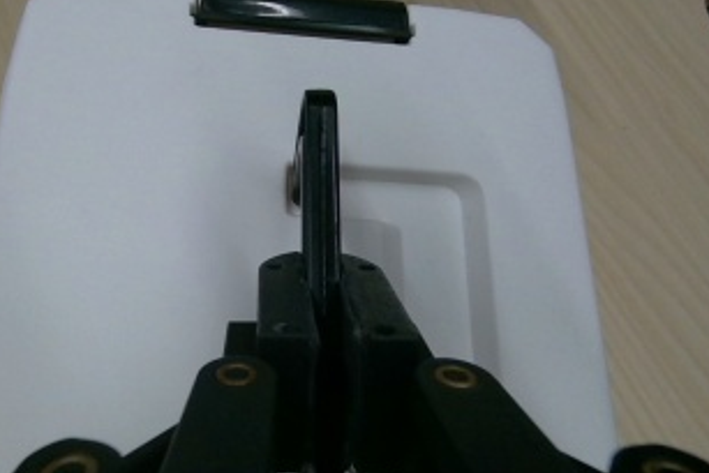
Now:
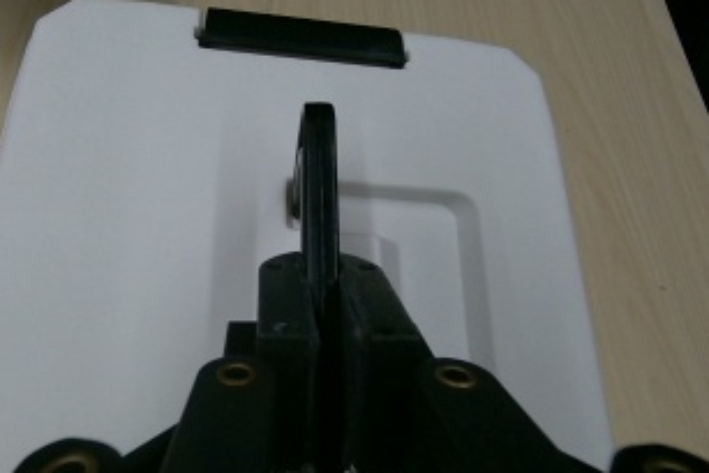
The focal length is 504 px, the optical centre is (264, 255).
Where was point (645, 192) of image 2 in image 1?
out of view
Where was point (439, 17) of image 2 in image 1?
out of view
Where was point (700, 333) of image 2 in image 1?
out of view
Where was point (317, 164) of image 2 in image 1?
moved
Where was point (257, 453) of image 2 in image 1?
on the gripper
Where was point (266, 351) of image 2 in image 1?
on the gripper
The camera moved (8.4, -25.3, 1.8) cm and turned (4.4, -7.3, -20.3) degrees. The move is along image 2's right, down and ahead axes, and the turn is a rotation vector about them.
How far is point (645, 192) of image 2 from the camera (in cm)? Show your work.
Same point in image 1: out of view, so can't triangulate
Depth ≈ 36.3 cm
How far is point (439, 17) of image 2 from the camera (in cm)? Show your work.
Same point in image 1: out of view, so can't triangulate
Depth ≈ 39.8 cm
